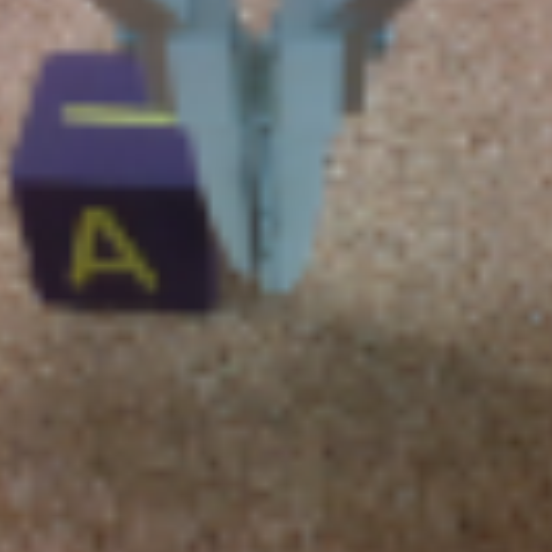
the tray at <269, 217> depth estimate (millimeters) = Not in view
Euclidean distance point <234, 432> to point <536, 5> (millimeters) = 143
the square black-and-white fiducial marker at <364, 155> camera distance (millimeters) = No square black-and-white fiducial marker visible
